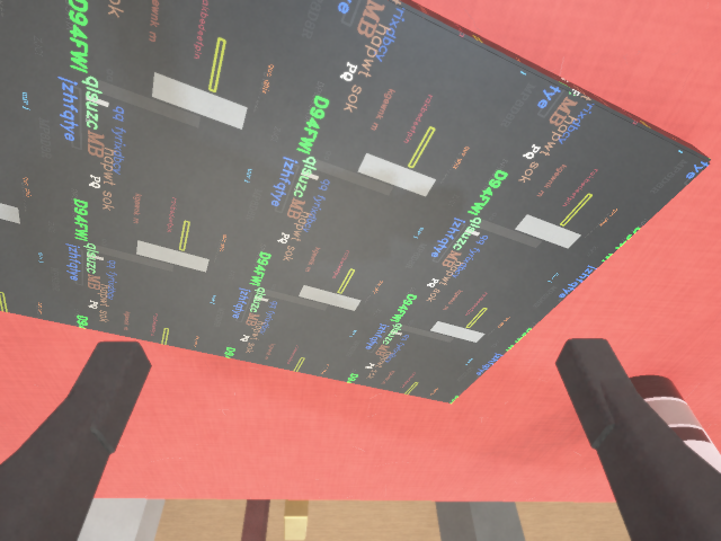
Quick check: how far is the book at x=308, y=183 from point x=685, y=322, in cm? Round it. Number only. 21
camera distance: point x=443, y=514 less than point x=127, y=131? No.
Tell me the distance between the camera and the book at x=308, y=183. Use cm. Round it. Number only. 15
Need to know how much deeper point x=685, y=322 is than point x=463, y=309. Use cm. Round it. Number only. 3
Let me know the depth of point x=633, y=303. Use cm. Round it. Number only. 21
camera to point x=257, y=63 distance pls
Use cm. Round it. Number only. 12
